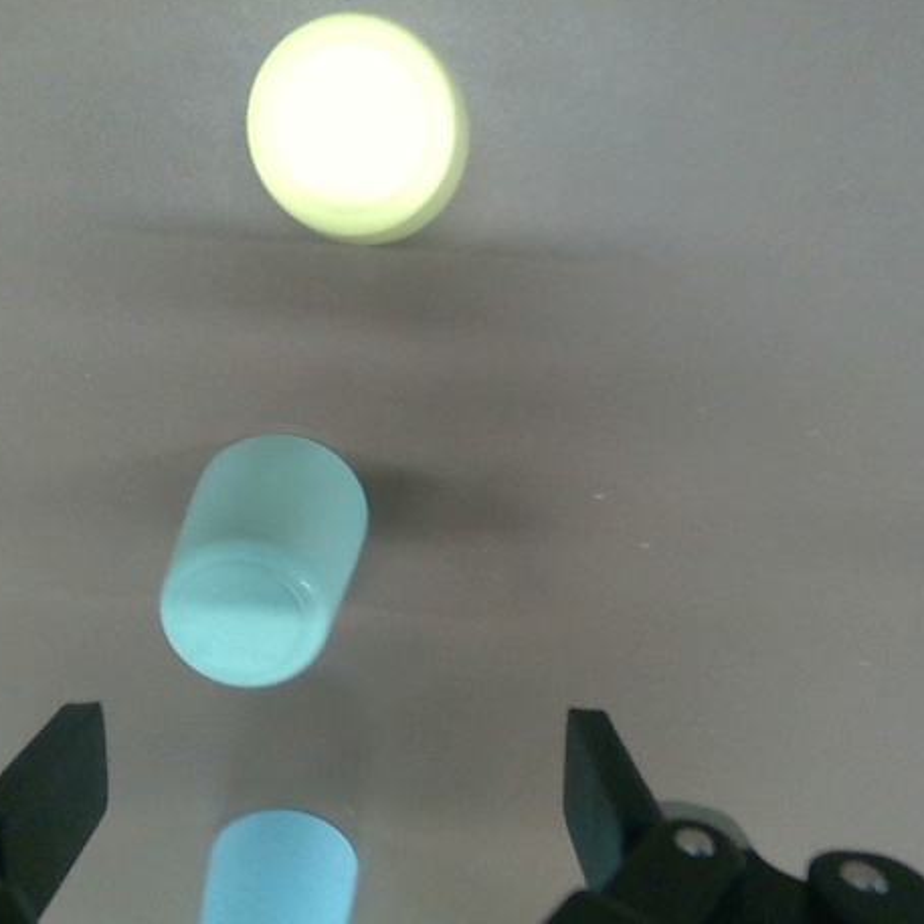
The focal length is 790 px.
**how far to strafe and how far to raise or lower to aim at the mint cup**
Slide 1.2 in to the left and 0.5 in up.

**Along the approach vector, what's the offset from the TCP to the mint cup?**
3.4 in forward.

